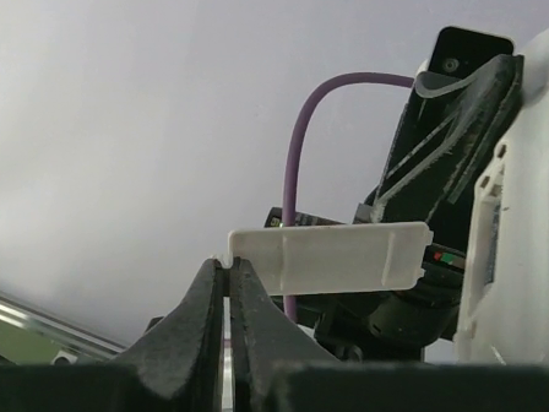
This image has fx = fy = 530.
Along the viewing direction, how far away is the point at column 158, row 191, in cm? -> about 75.8 cm
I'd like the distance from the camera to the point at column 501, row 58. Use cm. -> about 16.5 cm
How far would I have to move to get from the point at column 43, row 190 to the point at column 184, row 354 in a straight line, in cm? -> about 77.8 cm
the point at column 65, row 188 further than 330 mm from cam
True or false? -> true
